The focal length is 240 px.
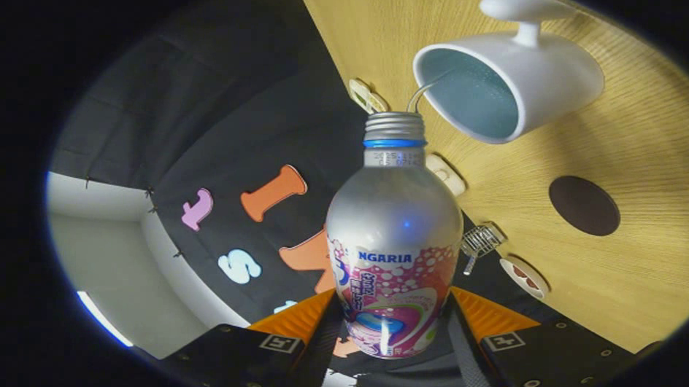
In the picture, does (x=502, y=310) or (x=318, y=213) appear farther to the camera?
(x=318, y=213)

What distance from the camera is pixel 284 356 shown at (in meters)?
0.065

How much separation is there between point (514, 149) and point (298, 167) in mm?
642

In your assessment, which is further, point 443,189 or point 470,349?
point 443,189

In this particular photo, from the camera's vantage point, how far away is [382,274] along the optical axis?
0.093 m

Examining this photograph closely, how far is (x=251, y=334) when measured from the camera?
7.9 cm

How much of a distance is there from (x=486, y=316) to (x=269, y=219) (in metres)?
0.777

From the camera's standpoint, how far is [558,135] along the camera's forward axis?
0.135 metres

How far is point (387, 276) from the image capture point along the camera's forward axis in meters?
0.092

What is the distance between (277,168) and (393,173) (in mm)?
715

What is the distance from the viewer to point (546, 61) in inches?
2.77

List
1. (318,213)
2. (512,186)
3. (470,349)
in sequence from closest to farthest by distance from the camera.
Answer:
(470,349) < (512,186) < (318,213)

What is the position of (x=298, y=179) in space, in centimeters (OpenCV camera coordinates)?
(-15.1, -5.2, 76.3)

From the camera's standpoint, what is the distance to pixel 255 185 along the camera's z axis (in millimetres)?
779

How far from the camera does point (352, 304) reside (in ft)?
0.354

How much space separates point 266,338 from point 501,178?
344 mm

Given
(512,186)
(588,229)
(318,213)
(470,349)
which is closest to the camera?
(470,349)

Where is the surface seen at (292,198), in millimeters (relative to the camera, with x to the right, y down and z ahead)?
(-172, 17, 773)

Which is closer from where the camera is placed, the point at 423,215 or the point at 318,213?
the point at 423,215

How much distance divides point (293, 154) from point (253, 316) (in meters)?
0.786

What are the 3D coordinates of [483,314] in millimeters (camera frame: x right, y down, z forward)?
(65, 67, 86)

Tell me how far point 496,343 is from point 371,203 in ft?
0.265

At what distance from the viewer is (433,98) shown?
0.143 m
